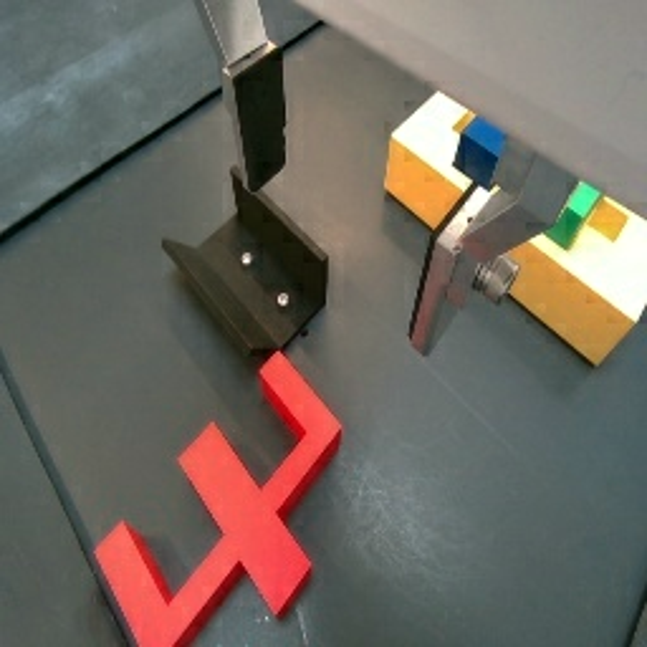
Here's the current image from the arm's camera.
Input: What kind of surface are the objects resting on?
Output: They are resting on a smooth, dark grey surface with some scuff marks.
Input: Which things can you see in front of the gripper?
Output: A red branching piece, a black angled bracket, and a yellow block with coloured inserts.
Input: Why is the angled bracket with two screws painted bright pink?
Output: The bracket with the two screws is actually black, not pink.
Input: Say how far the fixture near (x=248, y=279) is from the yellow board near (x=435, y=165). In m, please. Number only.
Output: 0.188
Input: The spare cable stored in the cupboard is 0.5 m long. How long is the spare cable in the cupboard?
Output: 0.5 m
